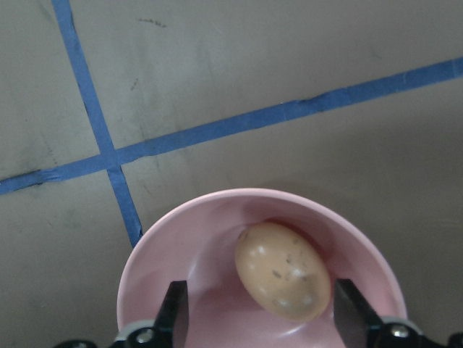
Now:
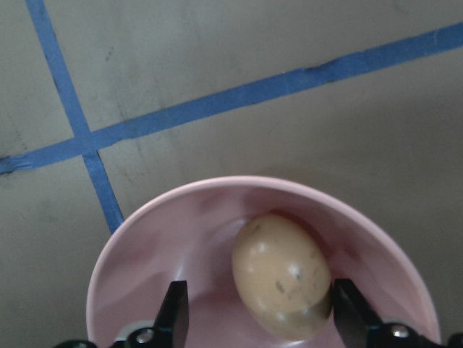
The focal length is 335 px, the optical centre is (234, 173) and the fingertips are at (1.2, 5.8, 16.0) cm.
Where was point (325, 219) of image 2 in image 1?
[316, 224]
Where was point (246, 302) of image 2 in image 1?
[251, 293]
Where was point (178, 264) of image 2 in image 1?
[190, 265]
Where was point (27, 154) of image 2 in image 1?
[57, 167]
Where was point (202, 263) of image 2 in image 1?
[210, 264]
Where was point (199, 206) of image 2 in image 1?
[209, 214]
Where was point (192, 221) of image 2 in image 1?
[202, 228]
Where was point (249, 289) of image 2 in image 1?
[253, 283]
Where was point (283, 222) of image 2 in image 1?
[280, 229]
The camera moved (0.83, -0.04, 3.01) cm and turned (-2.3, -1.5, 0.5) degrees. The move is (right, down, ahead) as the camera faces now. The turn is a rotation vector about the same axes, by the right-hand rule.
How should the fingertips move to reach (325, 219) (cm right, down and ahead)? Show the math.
Match in image 1: (316, 224)
Lens distortion: small
With the camera's turn undone = (316, 224) rotated by (2.3, 1.5, -0.5) degrees = (325, 210)
Shift in y = 210 - 219 = -9 px, too small to triangulate
Depth ~ 14.6 cm
Right of the camera = (x - centre x) * depth / focal length = (325 - 234) * 14.6 / 335 = 4.0 cm
Down from the camera = (y - centre y) * depth / focal length = (219 - 173) * 14.6 / 335 = 2.0 cm
From the fingertips = (right, down, depth) - fingertips = (4.0, 2.0, 14.6) - (1.2, 5.8, 16.0) = (2.8, -3.8, -1.4) cm
Between the fingers? no
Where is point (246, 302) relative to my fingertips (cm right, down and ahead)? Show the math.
Match in image 1: (251, 293)
Lens distortion: small
With the camera's turn undone = (251, 293) rotated by (2.3, 1.5, -0.5) degrees = (260, 278)
Shift in y = 278 - 302 = -24 px
Pixels from centre = 278 - 173 = 105 px
Depth = (focal length * move down - pixels from centre * move ahead) / shift = (335 * (-0.04) - 105 * 3.01) / (-24) = (-13.4 - 316.05) / (-24) = -329.45 / (-24) = 13.7 cm
Right of the camera = (x - centre x) * depth / focal length = (246 - 234) * 13.7 / 335 = 0.5 cm
Down from the camera = (y - centre y) * depth / focal length = (302 - 173) * 13.7 / 335 = 5.3 cm
From the fingertips = (right, down, depth) - fingertips = (0.5, 5.3, 13.7) - (1.2, 5.8, 16.0) = (-0.7, -0.5, -2.3) cm
Between the fingers? yes
